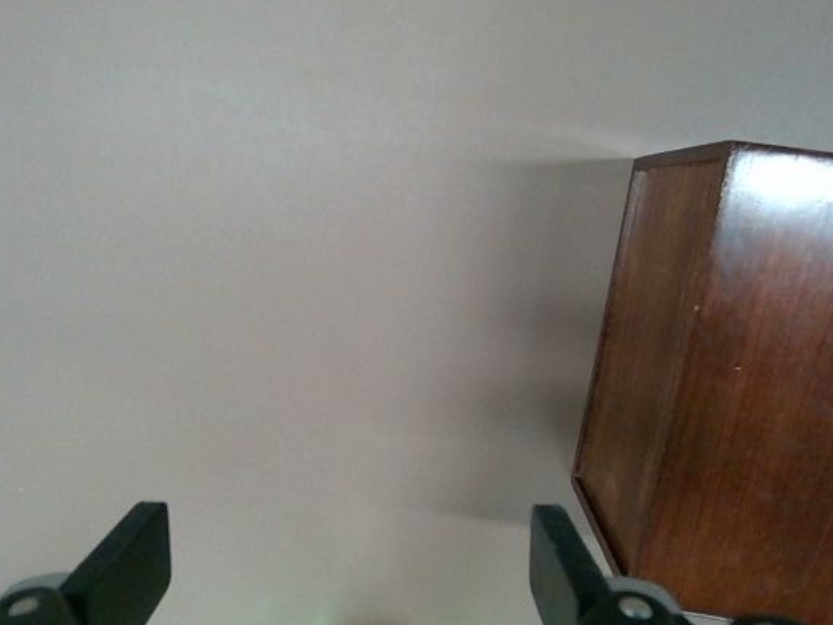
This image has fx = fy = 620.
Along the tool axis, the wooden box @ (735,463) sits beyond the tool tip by 26.9 centimetres.
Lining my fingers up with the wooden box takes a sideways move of 25.9 centimetres to the right.
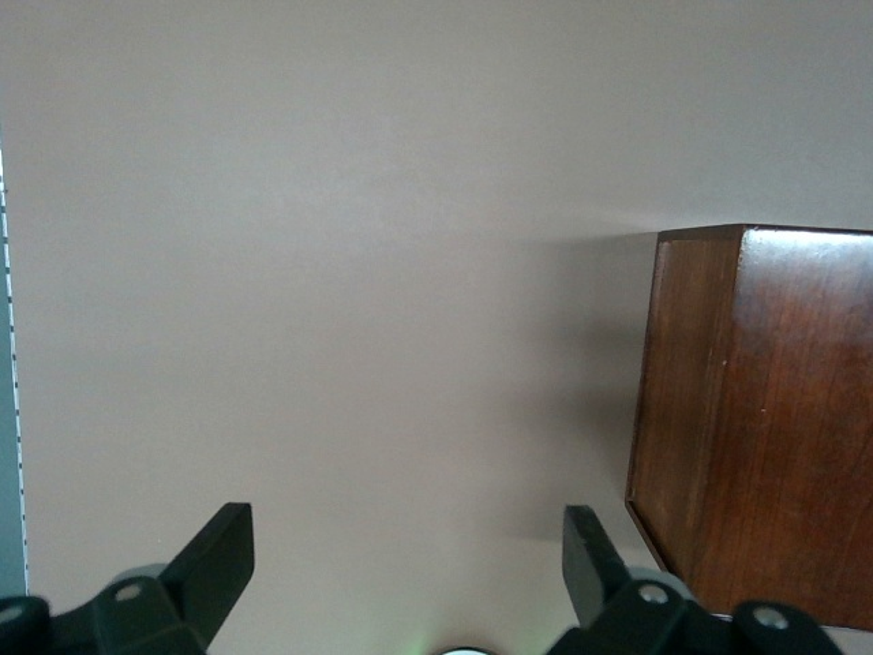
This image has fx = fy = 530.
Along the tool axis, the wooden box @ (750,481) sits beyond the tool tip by 27.8 centimetres.
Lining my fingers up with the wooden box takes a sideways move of 27.5 centimetres to the right.
